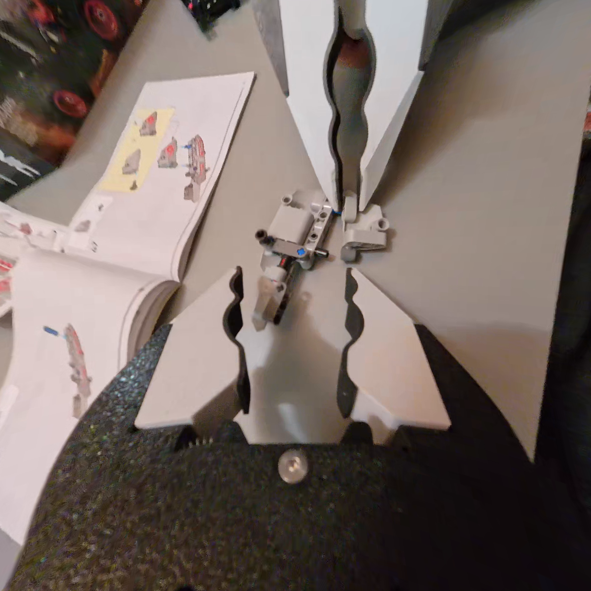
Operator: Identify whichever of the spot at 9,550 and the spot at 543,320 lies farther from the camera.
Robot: The spot at 9,550.
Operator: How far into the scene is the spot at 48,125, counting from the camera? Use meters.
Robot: 0.243 m.
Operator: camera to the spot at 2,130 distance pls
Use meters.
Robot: 0.217 m.
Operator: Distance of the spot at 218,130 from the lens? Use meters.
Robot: 0.212 m.
